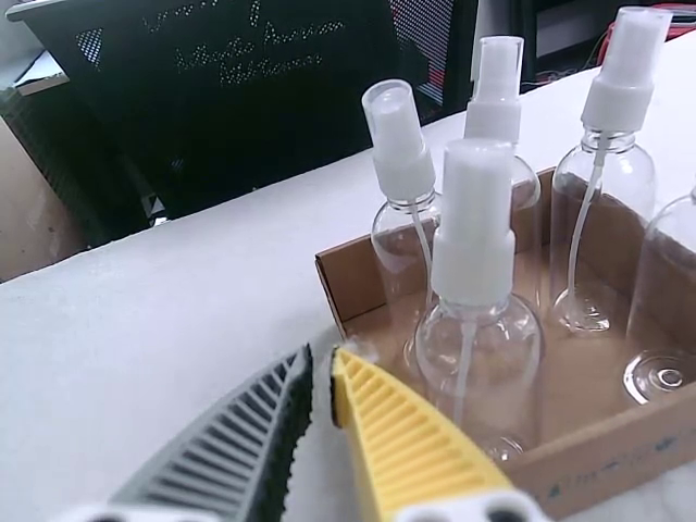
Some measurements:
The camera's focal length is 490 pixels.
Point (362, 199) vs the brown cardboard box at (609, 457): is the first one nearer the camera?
Nope.
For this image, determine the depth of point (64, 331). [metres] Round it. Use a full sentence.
Point (64, 331) lies at roughly 0.31 m from the camera.
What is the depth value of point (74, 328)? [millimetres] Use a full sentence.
In this image, the depth of point (74, 328) is roughly 310 mm.
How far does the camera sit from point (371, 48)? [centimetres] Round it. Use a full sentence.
The camera sees point (371, 48) at a depth of 49 cm.
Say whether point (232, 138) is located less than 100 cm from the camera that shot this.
Yep.
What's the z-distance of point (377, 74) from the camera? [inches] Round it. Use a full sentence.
From the viewpoint of this photo, point (377, 74) is 20 in away.
